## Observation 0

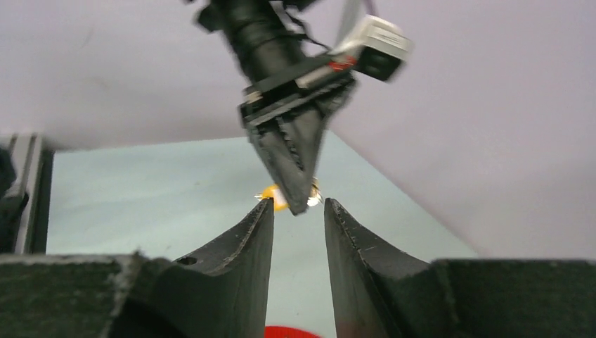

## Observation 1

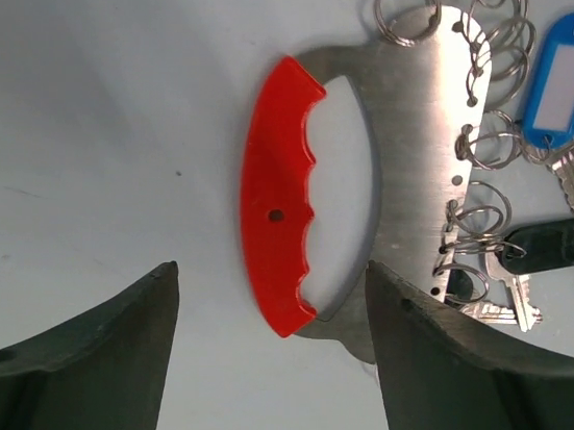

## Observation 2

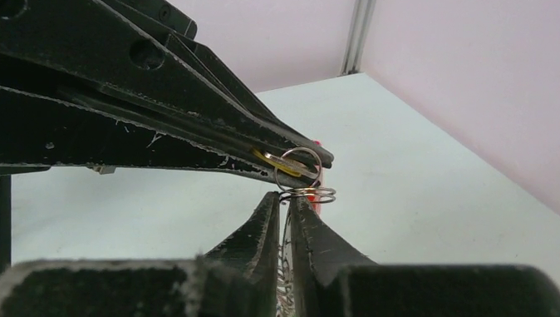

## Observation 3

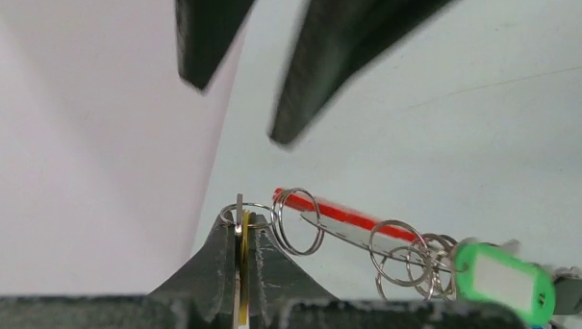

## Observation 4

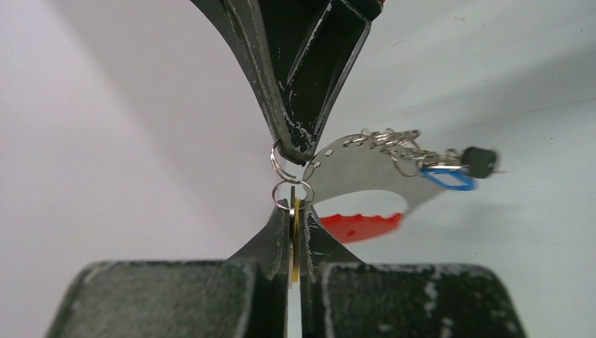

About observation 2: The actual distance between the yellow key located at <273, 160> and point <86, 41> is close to 6.7 cm.
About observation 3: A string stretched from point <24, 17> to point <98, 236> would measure 32.5 cm.
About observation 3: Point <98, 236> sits 59.6 cm from the camera.
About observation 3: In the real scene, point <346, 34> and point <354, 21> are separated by 0.4 cm, point to point.
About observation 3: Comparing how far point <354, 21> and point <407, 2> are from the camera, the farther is point <407, 2>.
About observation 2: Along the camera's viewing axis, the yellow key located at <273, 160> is 12.6 cm out.
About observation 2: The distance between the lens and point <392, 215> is 50.5 cm.
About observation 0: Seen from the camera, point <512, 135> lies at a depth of 53.8 cm.
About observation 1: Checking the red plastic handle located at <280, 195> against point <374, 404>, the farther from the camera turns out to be point <374, 404>.
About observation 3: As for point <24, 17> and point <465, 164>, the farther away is point <24, 17>.
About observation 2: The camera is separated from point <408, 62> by 72.8 cm.
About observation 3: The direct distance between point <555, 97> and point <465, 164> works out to 8.6 cm.
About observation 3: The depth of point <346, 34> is 10.2 cm.
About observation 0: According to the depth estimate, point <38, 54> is 56.9 cm from the camera.
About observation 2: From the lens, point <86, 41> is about 8.4 cm away.
